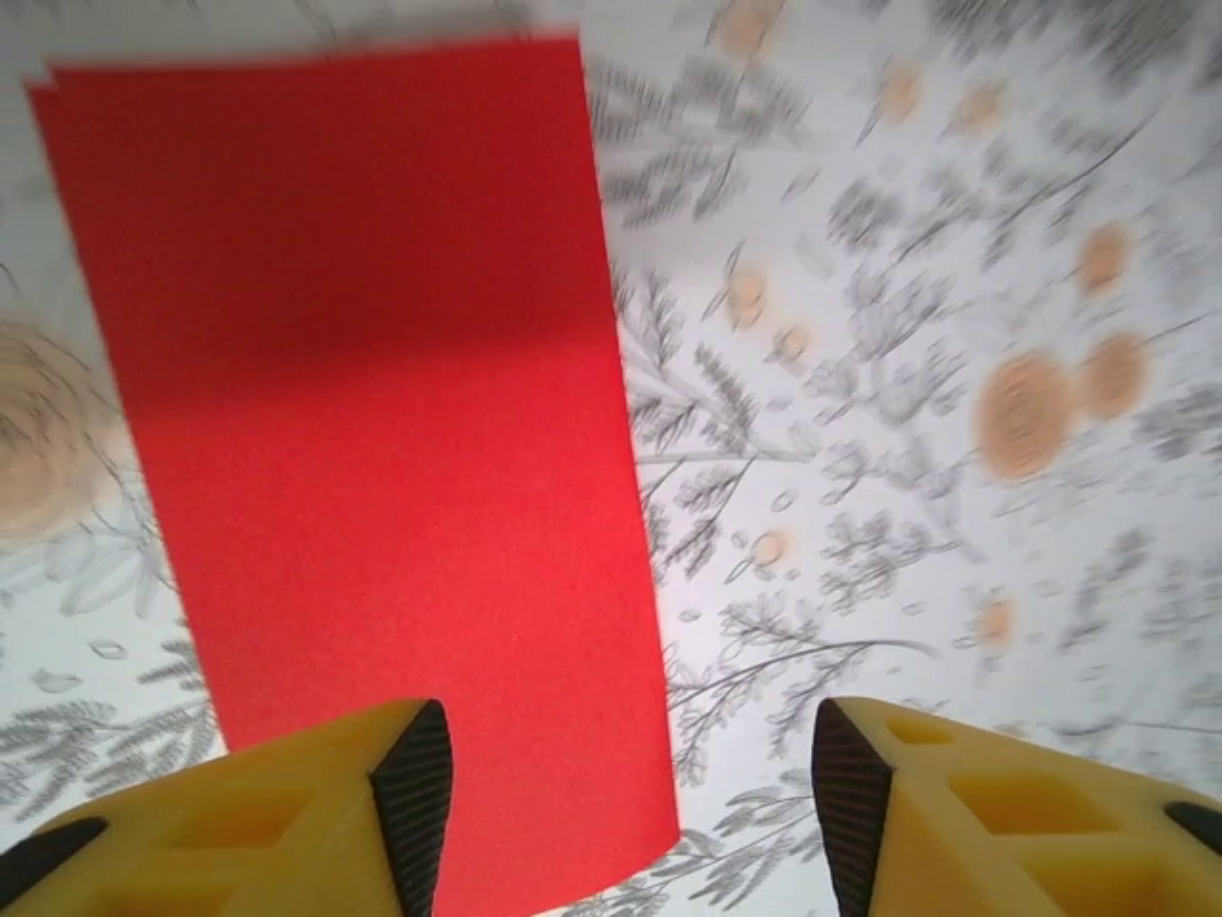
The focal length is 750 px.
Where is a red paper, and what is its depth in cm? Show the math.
Location: (346, 262)
Edge pixels: (158, 511), (629, 446)
Size in pixels = √((629 - 158)² + (511 - 446)²) = 475 px
Real size ≈ 10.1 cm
Depth = focal length × real size / size in pixels = 750 × 10.1 / 475 = 15.9 cm
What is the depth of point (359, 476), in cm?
15.8
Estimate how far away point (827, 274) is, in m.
0.194
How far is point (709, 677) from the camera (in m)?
0.202
